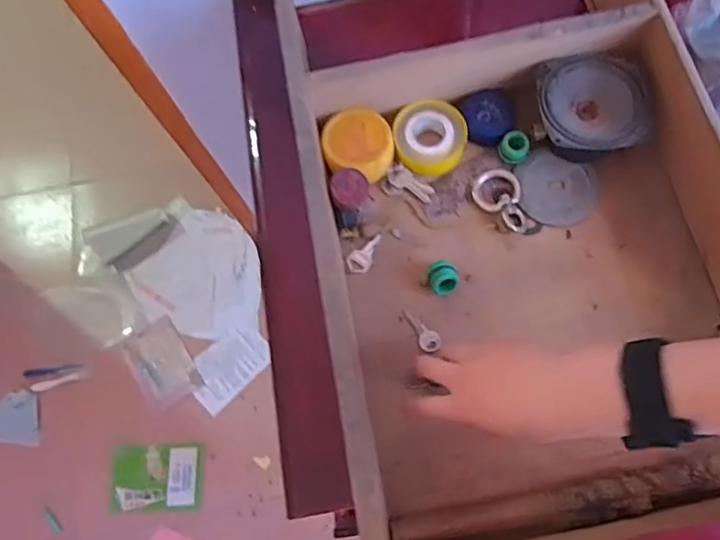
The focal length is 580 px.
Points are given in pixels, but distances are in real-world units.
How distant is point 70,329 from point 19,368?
0.500ft

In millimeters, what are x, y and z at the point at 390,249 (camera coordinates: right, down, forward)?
(30, -20, 568)

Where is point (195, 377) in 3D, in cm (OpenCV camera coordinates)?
(-41.9, 27.5, 152.0)

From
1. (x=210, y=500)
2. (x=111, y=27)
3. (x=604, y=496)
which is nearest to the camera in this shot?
(x=604, y=496)

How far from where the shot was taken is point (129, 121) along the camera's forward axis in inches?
74.68

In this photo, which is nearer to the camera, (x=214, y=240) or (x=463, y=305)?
(x=463, y=305)

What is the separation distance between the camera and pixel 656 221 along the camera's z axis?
54.5 centimetres

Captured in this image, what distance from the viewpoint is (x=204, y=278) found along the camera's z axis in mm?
1591

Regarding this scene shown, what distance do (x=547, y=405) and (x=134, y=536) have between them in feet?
4.424

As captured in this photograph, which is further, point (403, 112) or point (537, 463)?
point (403, 112)

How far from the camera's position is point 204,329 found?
1.564m

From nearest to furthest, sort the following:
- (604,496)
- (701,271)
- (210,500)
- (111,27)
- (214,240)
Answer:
1. (604,496)
2. (701,271)
3. (111,27)
4. (210,500)
5. (214,240)

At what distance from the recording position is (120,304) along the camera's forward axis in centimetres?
161.0

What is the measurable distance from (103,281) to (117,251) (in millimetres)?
90

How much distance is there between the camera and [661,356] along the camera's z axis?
33.3cm

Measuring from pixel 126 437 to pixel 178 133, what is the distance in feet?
2.762

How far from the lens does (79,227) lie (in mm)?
1687

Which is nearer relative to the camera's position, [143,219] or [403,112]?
[403,112]

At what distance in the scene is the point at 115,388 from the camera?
153.6 centimetres

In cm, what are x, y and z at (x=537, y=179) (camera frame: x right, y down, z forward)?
(18.1, -9.2, 57.7)

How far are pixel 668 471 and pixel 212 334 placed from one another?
1268mm

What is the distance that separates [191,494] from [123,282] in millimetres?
592

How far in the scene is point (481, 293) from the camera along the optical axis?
545 millimetres
